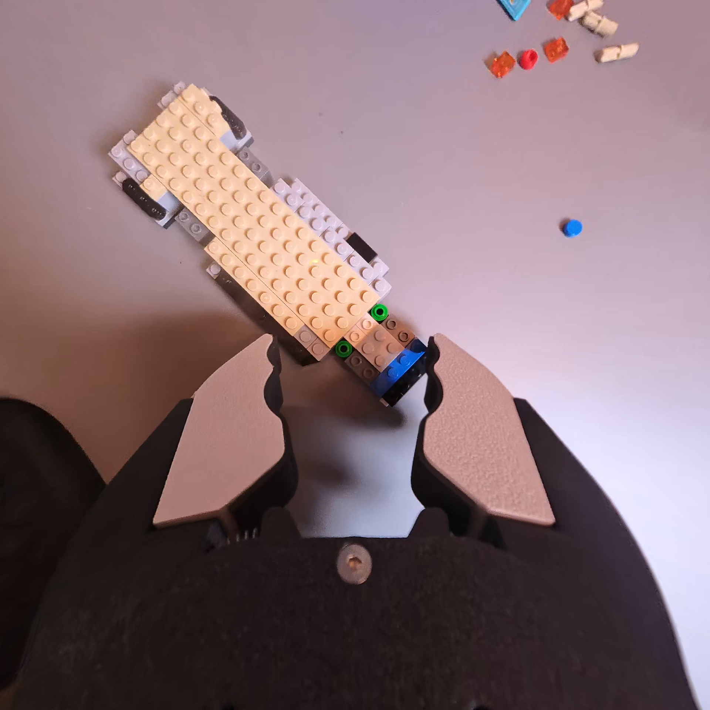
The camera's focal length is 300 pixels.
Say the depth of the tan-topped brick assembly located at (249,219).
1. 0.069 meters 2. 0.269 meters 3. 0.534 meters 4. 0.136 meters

4

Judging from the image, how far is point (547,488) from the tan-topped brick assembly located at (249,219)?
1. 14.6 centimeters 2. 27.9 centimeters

1

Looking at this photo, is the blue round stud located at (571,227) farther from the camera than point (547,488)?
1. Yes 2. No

1

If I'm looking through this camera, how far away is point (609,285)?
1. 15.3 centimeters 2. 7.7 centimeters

1

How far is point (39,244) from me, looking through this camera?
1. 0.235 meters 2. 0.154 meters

2

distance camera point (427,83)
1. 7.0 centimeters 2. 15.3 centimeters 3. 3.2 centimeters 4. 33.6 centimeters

2

